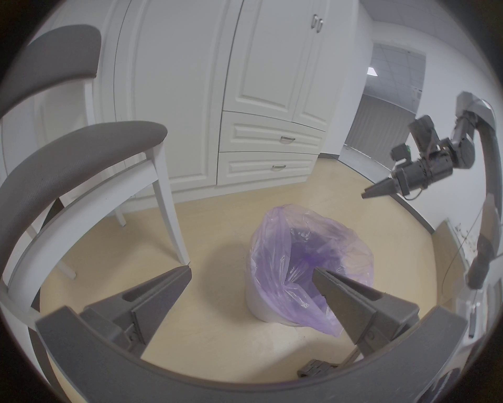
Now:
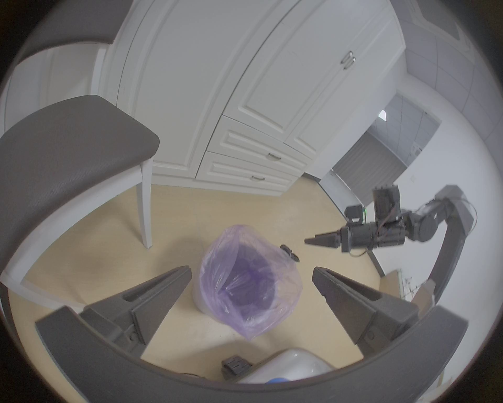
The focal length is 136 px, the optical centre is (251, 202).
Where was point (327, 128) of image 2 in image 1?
[327, 94]
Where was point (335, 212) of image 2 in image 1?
[366, 182]
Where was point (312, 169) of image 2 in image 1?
[326, 147]
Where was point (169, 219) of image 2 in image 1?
[201, 231]
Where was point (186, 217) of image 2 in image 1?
[219, 224]
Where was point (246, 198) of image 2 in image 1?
[274, 191]
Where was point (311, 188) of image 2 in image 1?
[333, 166]
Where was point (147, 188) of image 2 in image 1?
[167, 188]
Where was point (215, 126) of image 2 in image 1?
[220, 124]
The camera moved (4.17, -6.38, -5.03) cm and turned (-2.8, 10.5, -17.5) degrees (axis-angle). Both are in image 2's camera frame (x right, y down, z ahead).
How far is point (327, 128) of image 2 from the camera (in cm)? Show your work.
In image 1: (327, 94)
Lens distortion: too large to triangulate
Estimated depth: about 75.6 cm
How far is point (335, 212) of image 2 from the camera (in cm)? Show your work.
In image 1: (366, 182)
Lens distortion: too large to triangulate
Estimated depth: about 199.1 cm
